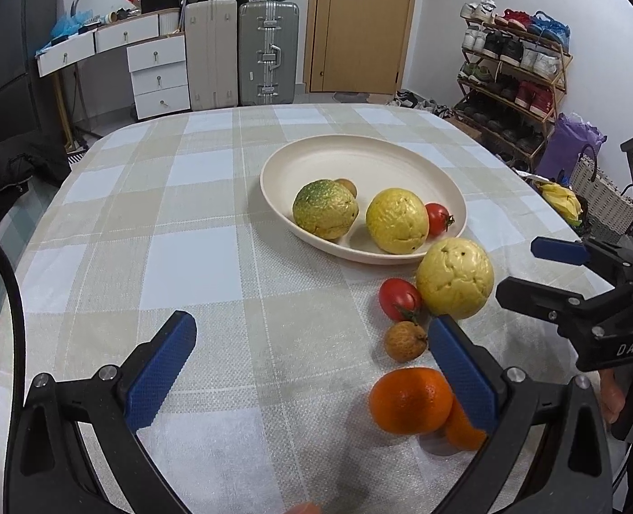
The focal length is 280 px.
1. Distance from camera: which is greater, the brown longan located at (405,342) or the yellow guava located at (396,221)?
the yellow guava
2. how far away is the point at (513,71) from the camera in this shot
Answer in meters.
0.99 meters
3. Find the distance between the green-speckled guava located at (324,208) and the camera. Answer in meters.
0.19 meters
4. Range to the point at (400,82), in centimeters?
206 centimeters
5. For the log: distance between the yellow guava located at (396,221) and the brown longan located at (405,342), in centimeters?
8 centimeters
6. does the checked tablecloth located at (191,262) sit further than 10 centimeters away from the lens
yes
